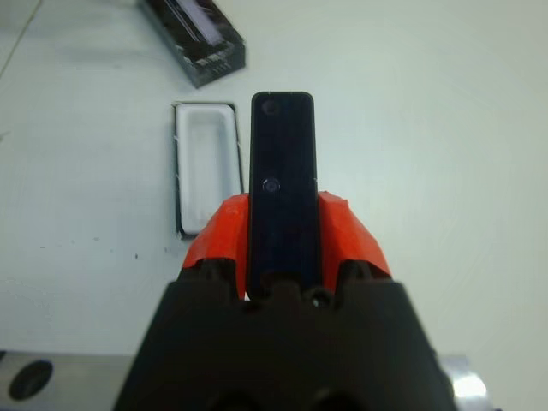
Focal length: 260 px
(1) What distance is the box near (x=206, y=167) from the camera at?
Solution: about 20.8 centimeters
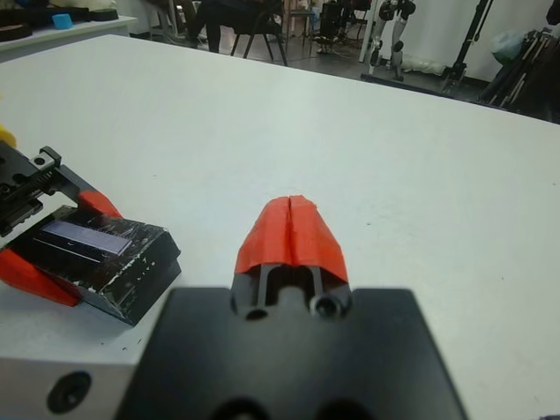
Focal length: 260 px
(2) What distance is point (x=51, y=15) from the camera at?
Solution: about 103.9 centimeters
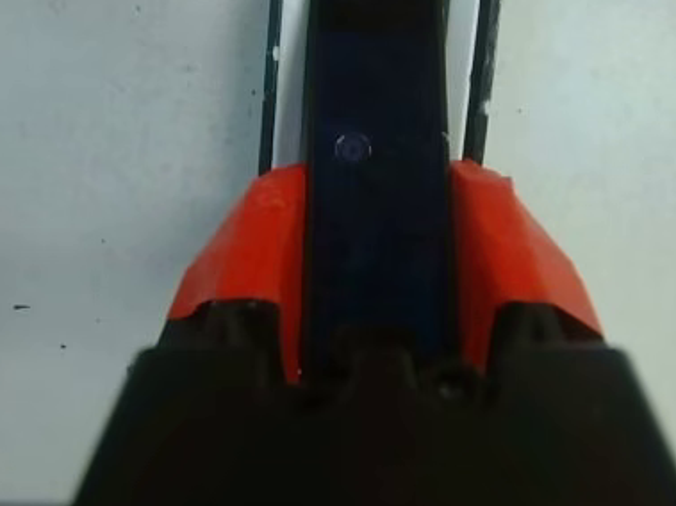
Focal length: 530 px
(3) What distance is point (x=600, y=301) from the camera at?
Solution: about 15.0 centimeters
